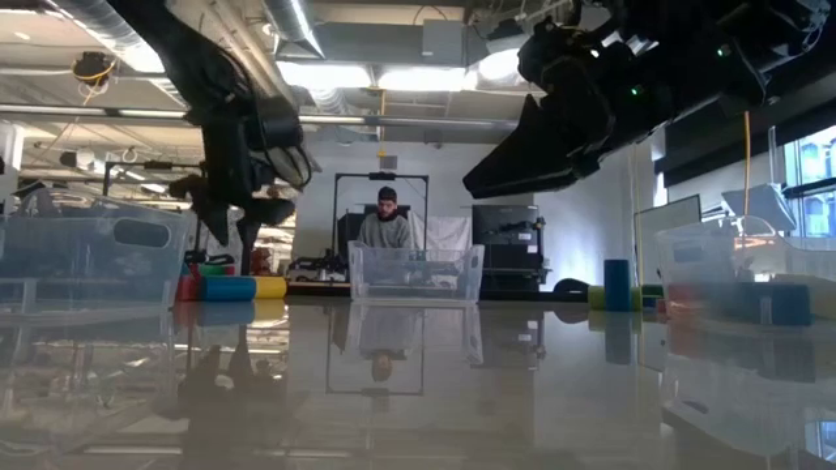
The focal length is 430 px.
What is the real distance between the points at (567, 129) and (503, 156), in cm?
4.9
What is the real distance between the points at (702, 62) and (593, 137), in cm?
12.1
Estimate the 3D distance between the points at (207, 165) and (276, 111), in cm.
11.9
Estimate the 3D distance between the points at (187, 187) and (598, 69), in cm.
55.2
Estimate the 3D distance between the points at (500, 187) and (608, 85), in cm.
11.2
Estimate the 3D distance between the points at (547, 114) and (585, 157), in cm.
4.2
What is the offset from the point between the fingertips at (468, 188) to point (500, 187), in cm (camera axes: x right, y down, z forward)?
3.0, -0.3, 1.6
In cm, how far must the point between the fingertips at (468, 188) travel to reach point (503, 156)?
5.0
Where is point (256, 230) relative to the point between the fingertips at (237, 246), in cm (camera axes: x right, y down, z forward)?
3.9, -2.4, -2.2
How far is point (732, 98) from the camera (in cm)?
31.4
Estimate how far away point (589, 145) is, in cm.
24.6
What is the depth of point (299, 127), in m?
0.62
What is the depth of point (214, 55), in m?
0.54
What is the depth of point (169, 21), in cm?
51.4
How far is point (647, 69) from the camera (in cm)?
29.8
